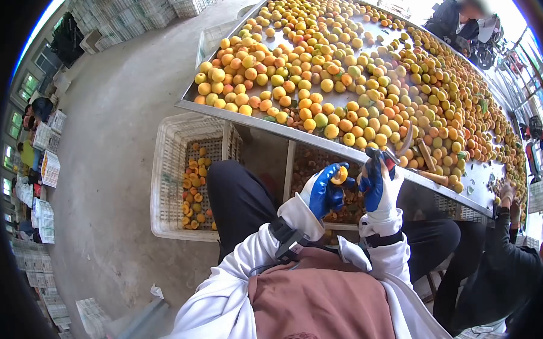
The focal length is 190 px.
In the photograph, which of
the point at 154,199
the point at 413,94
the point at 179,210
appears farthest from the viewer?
the point at 179,210

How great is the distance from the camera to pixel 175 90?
1087mm

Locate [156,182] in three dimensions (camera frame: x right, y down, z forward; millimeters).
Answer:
(-492, 59, 680)

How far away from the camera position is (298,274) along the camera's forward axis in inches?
10.57

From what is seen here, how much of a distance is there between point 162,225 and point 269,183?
1.803ft

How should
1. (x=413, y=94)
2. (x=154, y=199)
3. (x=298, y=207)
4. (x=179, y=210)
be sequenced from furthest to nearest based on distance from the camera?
(x=179, y=210) → (x=154, y=199) → (x=413, y=94) → (x=298, y=207)

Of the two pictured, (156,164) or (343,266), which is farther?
(156,164)

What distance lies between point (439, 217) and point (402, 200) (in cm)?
31.6

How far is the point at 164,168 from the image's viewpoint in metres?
0.742

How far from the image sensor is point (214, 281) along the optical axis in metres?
0.286

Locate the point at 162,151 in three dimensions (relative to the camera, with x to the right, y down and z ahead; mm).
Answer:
(-493, -79, 724)

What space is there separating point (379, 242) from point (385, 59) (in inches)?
27.01

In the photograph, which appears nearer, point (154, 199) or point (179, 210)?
point (154, 199)

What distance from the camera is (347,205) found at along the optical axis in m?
0.688

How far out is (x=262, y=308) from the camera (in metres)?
0.213

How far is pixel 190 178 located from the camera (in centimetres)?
90.2

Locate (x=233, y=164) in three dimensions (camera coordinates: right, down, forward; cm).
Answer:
(-9.0, -1.1, 43.1)

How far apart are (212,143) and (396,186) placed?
35.08 inches

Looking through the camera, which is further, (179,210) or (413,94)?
(179,210)

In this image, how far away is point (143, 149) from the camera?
3.214 feet

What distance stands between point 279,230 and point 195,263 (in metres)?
0.729

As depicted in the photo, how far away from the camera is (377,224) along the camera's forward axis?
307 mm

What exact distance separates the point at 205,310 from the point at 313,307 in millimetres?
159
